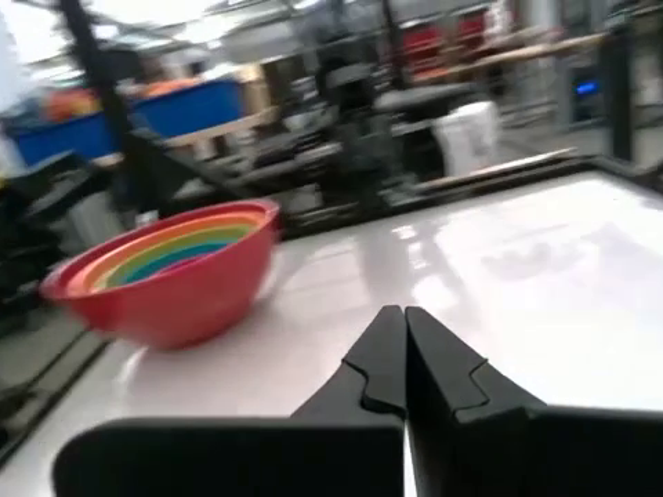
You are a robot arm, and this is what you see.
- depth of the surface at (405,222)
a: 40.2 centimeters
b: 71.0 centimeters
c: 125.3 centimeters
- b
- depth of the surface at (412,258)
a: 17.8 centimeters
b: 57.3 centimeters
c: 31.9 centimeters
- b
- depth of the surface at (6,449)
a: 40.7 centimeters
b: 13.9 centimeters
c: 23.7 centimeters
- a
